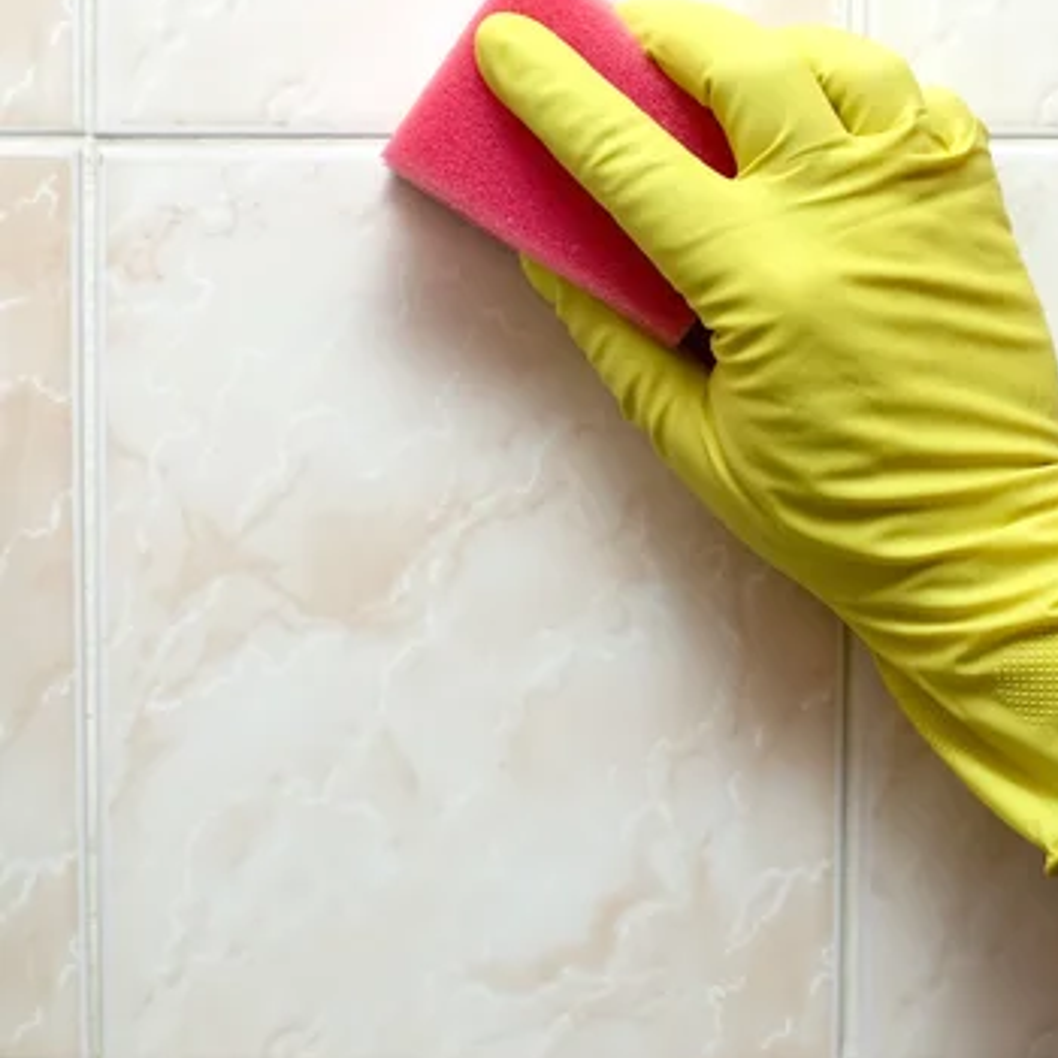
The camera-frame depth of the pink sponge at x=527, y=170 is 25.5 in.
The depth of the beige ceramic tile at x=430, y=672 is 26.6 in.
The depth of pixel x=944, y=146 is 25.3 in.
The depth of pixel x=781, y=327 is 24.5 in.
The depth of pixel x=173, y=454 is 26.6 in.
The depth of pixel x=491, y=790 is 26.7 in.
